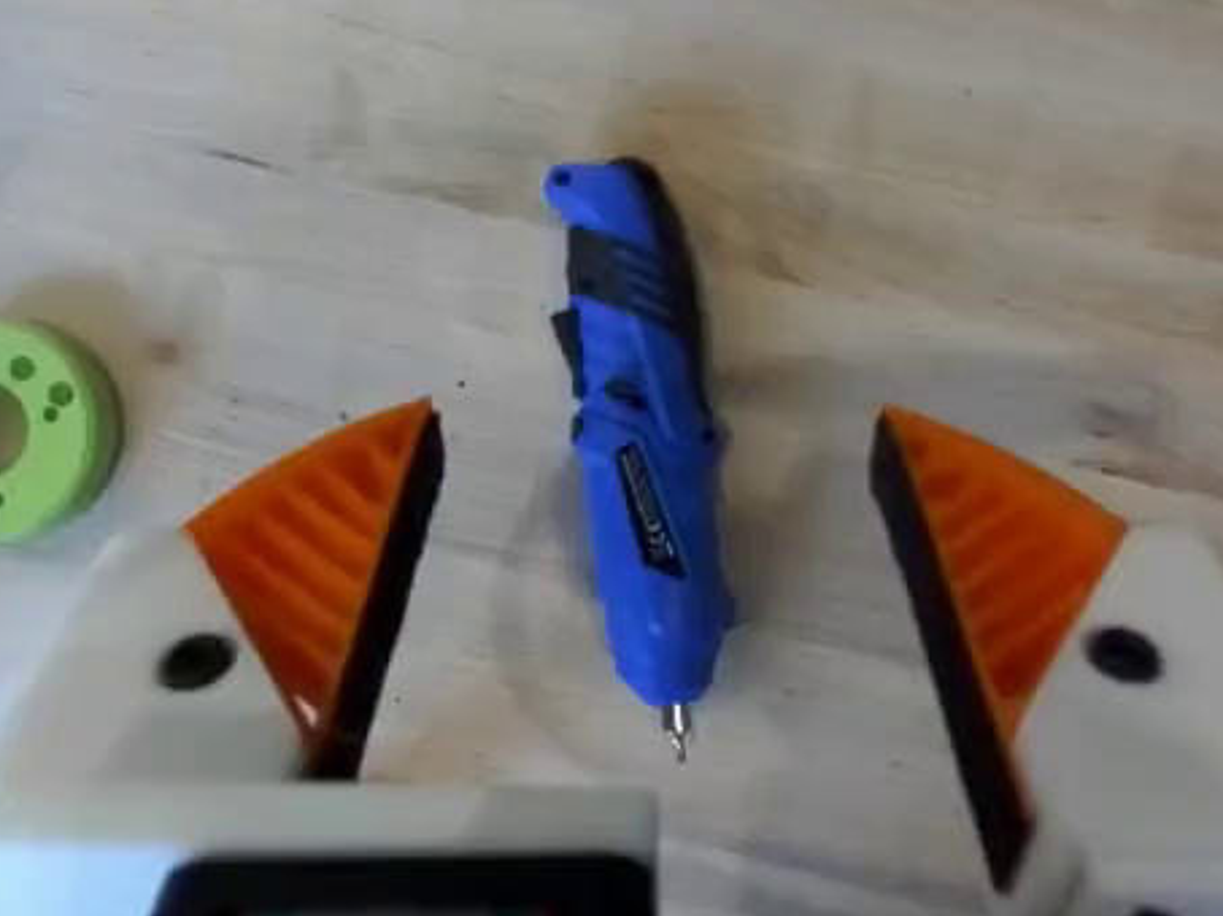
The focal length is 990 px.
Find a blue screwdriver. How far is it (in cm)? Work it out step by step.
Location: (630, 325)
Edges: (602, 164), (693, 729)
Size in pixels = sqrt((693 - 602)^2 + (729 - 164)^2) = 572 px
Actual size ≈ 22.0 cm
Distance from the camera = focal length * actual size / size in pixels = 990 * 22.0 / 572 = 38.1 cm
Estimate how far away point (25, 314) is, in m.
0.407
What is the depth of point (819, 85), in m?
0.396
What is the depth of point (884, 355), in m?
0.392
